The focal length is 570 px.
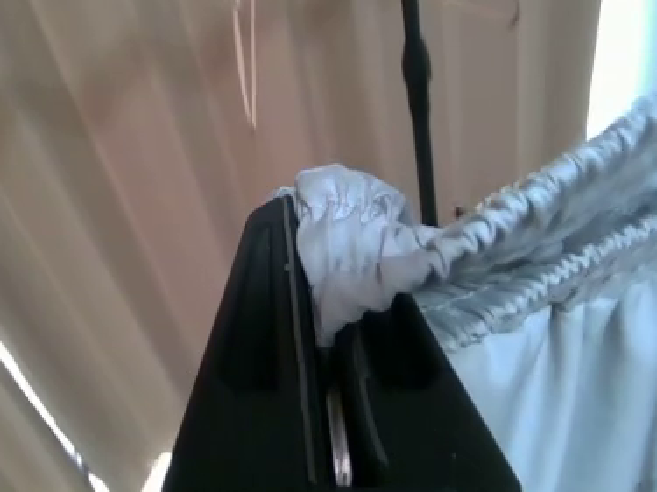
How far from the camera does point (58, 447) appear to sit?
956 millimetres

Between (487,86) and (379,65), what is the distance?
11.63 inches

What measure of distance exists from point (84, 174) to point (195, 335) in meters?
0.383

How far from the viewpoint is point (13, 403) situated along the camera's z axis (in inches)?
34.27

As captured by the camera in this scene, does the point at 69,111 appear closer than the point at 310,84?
Yes

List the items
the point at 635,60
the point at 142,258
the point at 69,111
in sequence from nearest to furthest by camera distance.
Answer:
the point at 69,111 → the point at 142,258 → the point at 635,60

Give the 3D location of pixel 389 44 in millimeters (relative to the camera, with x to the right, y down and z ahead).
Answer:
(103, -355, 1007)

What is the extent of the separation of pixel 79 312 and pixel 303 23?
23.21 inches

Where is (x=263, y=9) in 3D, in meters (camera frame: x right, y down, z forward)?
(-0.100, -0.358, 0.843)

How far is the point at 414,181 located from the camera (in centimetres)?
118.1

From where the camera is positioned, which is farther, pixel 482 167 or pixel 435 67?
pixel 482 167

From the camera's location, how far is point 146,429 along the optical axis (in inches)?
42.13

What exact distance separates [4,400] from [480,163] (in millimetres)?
1043

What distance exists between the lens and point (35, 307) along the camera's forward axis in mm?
839

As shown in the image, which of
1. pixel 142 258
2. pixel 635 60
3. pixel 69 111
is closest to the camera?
pixel 69 111

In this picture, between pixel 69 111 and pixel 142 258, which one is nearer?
pixel 69 111

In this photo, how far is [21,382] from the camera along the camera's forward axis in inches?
34.06

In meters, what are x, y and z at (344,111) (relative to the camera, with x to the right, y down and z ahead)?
(0.024, -0.241, 1.012)

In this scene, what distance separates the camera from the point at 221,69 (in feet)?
2.785

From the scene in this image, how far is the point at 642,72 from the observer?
4.232ft

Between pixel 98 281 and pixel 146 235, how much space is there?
0.104m

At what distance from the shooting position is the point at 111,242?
0.855 metres

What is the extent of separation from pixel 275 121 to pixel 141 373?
1.663 feet
